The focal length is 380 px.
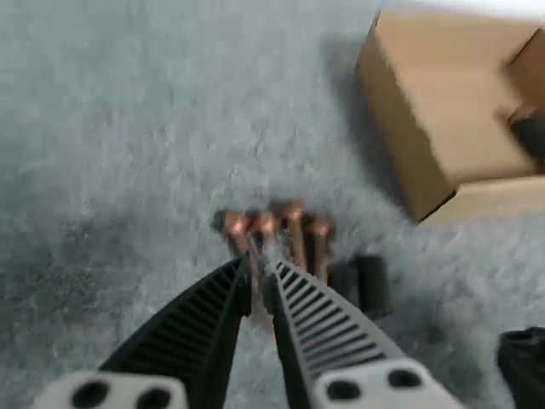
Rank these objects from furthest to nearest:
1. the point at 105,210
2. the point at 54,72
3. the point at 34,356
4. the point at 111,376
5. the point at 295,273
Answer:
the point at 54,72 > the point at 105,210 > the point at 34,356 > the point at 295,273 > the point at 111,376

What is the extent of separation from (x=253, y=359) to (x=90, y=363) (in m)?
0.084

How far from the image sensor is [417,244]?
0.250 metres

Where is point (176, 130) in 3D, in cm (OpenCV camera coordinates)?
(-6.8, -5.2, 27.2)

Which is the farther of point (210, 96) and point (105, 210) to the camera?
point (210, 96)

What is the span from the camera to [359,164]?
27.6 cm

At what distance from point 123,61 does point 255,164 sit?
13.5 centimetres

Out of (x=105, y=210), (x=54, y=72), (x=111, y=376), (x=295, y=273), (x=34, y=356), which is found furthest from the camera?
(x=54, y=72)

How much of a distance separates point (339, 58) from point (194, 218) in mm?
190

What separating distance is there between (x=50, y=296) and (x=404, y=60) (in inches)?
12.11

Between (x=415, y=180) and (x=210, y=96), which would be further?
(x=210, y=96)

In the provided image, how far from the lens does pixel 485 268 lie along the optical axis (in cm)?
24.7

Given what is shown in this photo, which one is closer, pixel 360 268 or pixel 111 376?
pixel 111 376

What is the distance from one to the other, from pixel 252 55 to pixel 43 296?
0.229 m

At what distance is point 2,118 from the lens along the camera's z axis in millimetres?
261

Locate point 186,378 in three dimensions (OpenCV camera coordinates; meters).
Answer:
(-0.018, 0.036, 0.079)

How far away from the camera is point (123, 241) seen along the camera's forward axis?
0.230 m

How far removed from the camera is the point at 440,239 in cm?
25.4

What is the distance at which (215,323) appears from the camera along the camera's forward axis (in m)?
0.097

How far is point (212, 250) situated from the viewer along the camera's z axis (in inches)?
9.18

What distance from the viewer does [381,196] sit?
0.265 m

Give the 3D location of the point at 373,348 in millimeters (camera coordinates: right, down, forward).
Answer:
(21, 31, 82)

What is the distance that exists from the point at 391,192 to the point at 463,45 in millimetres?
151
